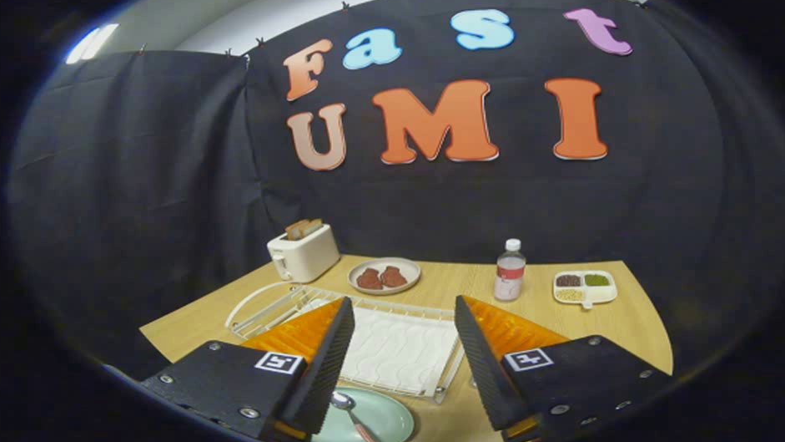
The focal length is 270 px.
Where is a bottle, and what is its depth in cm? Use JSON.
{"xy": [511, 260], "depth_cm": 50.1}
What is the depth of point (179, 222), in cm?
84.2
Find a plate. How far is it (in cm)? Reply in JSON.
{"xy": [408, 268], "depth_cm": 76.4}
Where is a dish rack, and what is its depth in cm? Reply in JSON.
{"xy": [405, 356], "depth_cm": 43.1}
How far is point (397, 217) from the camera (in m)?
0.86
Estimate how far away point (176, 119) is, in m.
0.78
